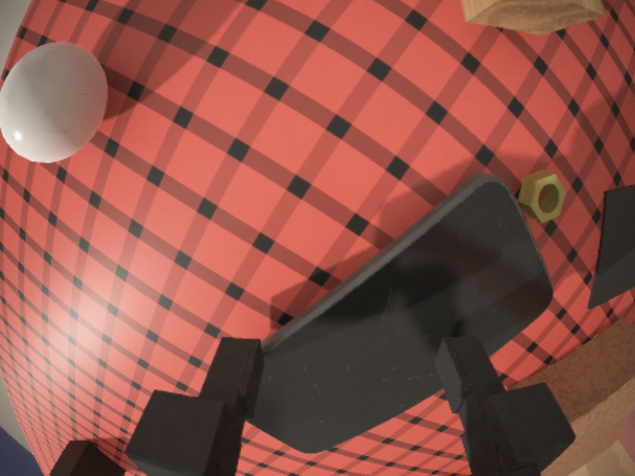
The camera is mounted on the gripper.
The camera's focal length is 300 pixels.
Input: What is the depth value of the nut seen at (549,200)?
(a) 14.3 cm (b) 8.8 cm (c) 3.4 cm (d) 5.5 cm
Output: (b) 8.8 cm
Input: The cube seen at (88,473) farther than the phone seen at (403,319) by?
(a) 4.0 cm (b) 6.1 cm (c) 9.4 cm
Output: (a) 4.0 cm
Input: Give me the depth of the box seen at (596,393).
(a) 2.7 cm (b) 4.0 cm (c) 6.0 cm (d) 8.8 cm
Output: (d) 8.8 cm
Input: What's the range from the camera to the spot at pixel (98,384)?
(a) 13.0 cm (b) 6.7 cm (c) 25.4 cm (d) 49.6 cm
Output: (a) 13.0 cm
Input: Is the tile seen at (625,240) more than 7 cm from where the picture was taken?
(a) No (b) Yes
Output: (b) Yes
Input: What's the depth to the ball seen at (53,102)?
(a) 11.0 cm (b) 5.2 cm
Output: (b) 5.2 cm
